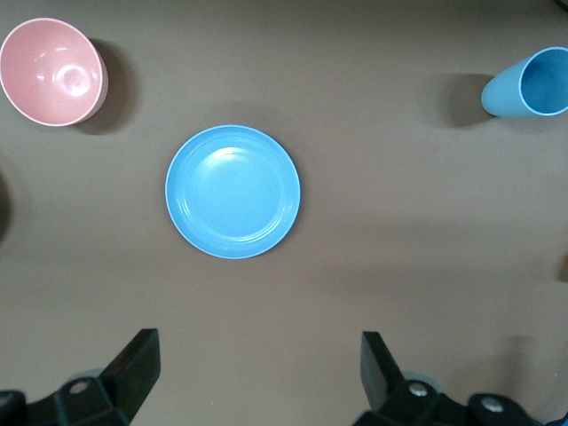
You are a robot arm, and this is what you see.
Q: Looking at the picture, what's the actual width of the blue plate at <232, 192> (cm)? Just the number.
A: 20.1
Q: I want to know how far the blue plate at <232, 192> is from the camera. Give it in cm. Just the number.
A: 52.3
